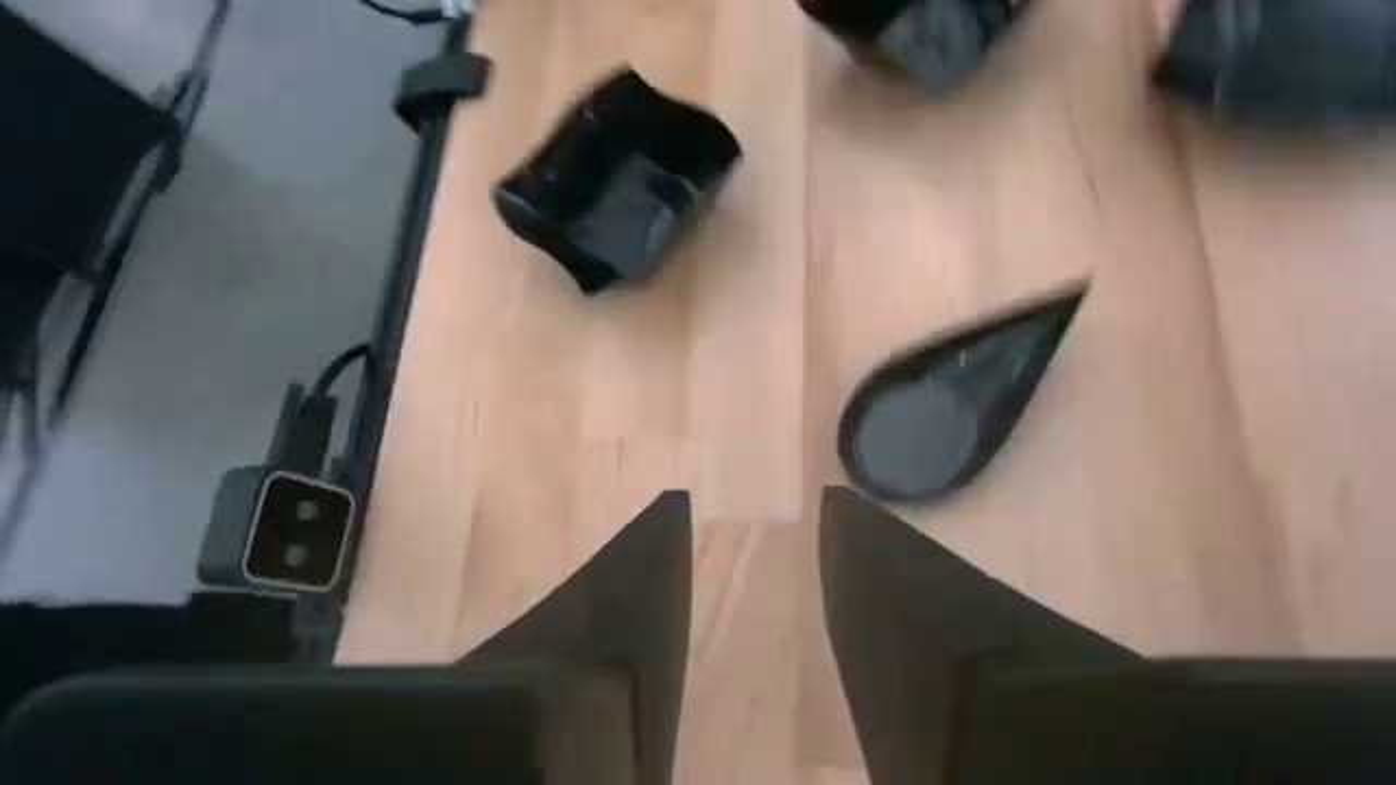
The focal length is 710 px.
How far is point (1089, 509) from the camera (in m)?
0.22
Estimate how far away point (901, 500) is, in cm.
23.8
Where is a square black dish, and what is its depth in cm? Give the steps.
Position in the image: (627, 171)
Edges: (552, 256), (682, 103)
Apparent size = √((682 − 552)² + (256 − 103)²) = 201 px
Real size ≈ 8.4 cm
Depth = focal length × real size ÷ apparent size = 710 × 8.4 ÷ 201 = 29.7 cm
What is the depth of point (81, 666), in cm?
39.6
